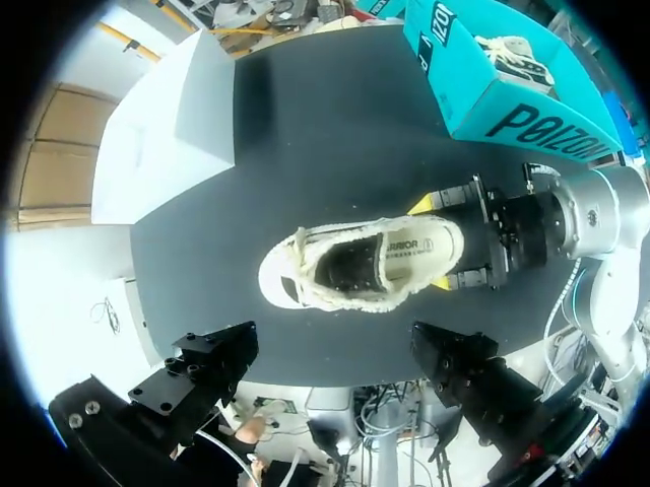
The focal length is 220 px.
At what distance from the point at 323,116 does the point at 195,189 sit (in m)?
0.26

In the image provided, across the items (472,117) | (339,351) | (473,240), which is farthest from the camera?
(339,351)

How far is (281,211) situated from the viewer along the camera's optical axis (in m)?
0.30

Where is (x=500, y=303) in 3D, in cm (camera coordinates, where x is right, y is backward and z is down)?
(26.6, -25.4, 8.6)

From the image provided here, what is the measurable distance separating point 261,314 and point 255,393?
4.268 feet

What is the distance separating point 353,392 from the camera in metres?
0.90

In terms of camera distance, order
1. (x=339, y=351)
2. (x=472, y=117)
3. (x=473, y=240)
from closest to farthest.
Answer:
(x=472, y=117), (x=473, y=240), (x=339, y=351)

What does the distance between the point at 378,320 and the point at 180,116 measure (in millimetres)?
392

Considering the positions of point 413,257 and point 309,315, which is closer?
point 413,257

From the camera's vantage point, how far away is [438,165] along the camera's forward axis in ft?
0.86

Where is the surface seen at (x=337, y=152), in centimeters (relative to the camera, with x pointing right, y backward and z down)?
(0.8, -28.4, -13.8)

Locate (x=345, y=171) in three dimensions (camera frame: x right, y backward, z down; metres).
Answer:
(0.019, -0.284, -0.108)

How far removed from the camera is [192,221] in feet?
1.09

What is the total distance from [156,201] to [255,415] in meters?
1.43

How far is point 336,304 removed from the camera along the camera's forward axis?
20.4 cm

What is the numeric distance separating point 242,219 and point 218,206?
56mm

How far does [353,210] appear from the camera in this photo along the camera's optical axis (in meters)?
0.29

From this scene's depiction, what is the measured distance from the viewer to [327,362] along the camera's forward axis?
30.7cm

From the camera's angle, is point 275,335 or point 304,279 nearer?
point 304,279

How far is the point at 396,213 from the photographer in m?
0.28

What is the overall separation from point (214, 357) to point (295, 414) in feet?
5.08

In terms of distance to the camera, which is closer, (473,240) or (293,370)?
(473,240)

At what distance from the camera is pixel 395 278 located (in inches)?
9.88
